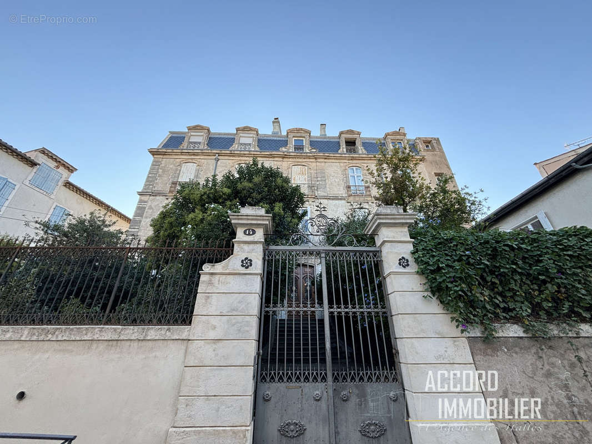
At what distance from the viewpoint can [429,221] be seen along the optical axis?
7035 mm

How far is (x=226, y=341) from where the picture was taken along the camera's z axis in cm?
348

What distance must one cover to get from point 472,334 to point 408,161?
18.5 ft

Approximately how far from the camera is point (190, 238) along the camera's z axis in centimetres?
649

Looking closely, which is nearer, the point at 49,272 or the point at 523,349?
the point at 523,349

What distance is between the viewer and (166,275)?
13.6ft

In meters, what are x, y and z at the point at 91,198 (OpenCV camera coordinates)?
(-15.32, -1.73, 17.44)

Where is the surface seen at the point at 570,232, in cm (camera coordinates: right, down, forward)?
(478, 18, 405)

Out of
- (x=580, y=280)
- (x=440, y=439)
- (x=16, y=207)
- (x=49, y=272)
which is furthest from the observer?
(x=16, y=207)

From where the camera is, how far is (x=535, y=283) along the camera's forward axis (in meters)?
3.83

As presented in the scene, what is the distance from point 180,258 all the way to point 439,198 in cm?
749

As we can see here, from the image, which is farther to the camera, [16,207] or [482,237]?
[16,207]

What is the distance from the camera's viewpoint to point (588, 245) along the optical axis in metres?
3.88

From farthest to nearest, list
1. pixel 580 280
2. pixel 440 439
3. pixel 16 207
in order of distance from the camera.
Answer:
1. pixel 16 207
2. pixel 580 280
3. pixel 440 439

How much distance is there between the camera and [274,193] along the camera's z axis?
26.7ft

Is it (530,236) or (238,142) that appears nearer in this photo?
(530,236)

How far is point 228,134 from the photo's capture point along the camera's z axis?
18625 millimetres

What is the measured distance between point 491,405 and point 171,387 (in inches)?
176

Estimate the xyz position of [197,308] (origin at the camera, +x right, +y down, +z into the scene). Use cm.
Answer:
(-153, 135, 363)

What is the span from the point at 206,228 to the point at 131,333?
10.9 ft

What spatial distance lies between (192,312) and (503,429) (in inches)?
193

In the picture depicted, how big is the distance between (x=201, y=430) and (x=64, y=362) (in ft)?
7.33

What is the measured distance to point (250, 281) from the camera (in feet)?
12.7
